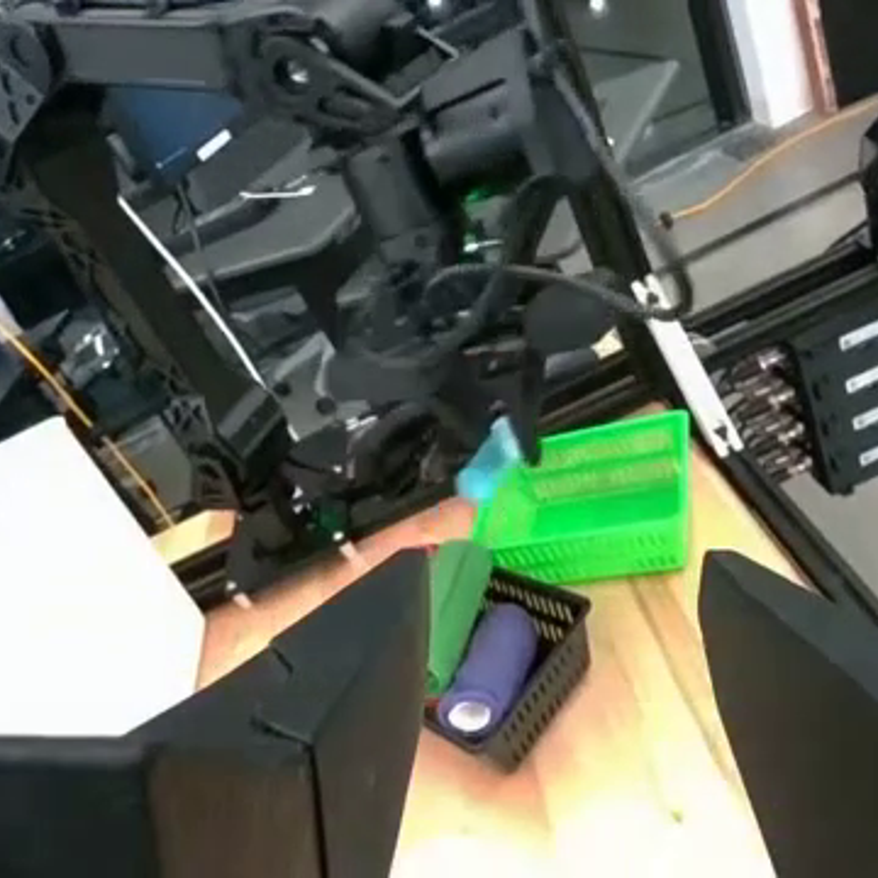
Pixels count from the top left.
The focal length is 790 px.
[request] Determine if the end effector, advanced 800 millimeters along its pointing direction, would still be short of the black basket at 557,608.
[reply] No.
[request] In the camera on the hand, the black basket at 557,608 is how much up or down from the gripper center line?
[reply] Down by 214 millimeters.
